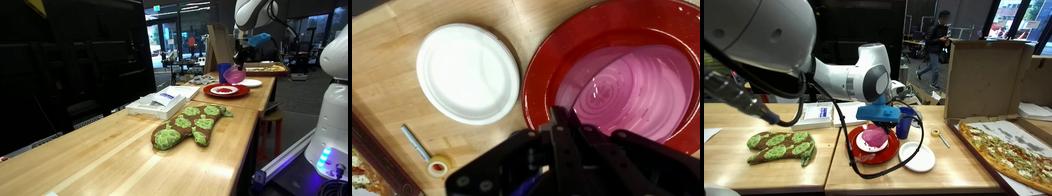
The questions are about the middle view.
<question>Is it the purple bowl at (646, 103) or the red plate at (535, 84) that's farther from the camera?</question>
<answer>the red plate</answer>
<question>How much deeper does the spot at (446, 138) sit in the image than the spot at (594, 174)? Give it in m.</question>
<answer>roughly 0.283 metres</answer>
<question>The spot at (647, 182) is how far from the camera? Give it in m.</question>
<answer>roughly 0.075 metres</answer>
